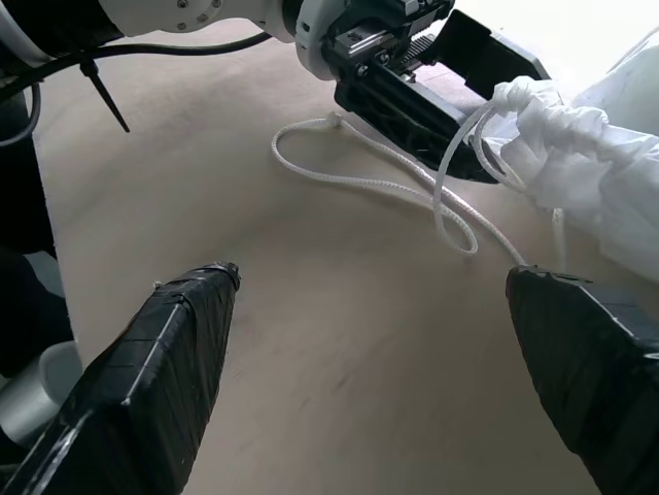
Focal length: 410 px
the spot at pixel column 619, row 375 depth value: 6.1 centimetres
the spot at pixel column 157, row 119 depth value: 28.9 centimetres
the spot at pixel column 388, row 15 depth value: 17.2 centimetres
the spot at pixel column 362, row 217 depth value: 21.5 centimetres
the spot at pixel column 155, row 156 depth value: 27.0 centimetres
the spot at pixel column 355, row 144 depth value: 24.4 centimetres
